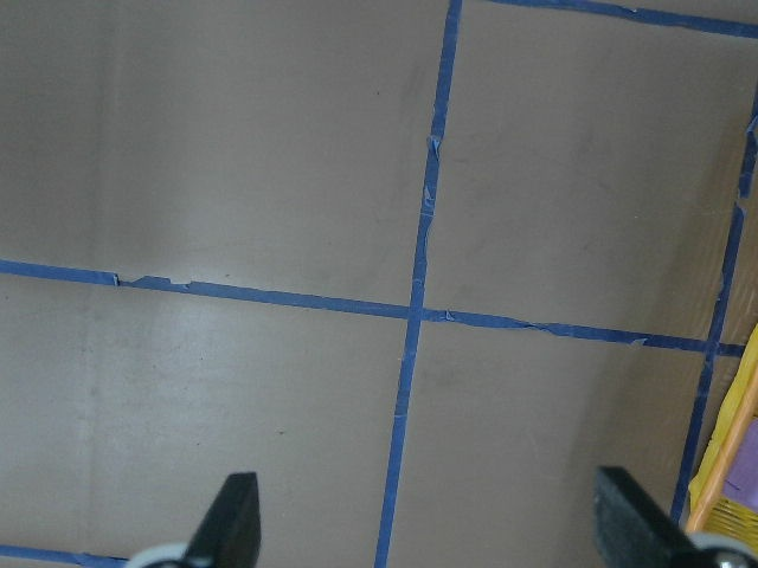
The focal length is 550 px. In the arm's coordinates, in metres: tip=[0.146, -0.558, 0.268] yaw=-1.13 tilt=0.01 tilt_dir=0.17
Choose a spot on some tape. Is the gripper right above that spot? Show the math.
Tape: at (678, 23)
Going straight down, the gripper lands at: (397, 332)
Gap right in the picture ≈ 0.208 m
Gap up in the picture ≈ 0.225 m
Picture right, in the arm's axes = (cos(yaw), sin(yaw)) = (cos(-1.13), sin(-1.13)) = (0.427, -0.904)
Picture up, in the arm's axes = (-sin(yaw), cos(yaw)) = (0.904, 0.427)
Move = gap right × picture right + gap up × picture up = 0.208 × (0.427, -0.904) + 0.225 × (0.904, 0.427) = (0.292, -0.092) m
Target = tip + move = (0.146, -0.558) + (0.292, -0.092) = (0.438, -0.650) m
Distance to move = √(0.292² + (-0.092)²) = 0.306 m
Lined up (within 0.02 m)? 0.306 ≥ 0.02, so no
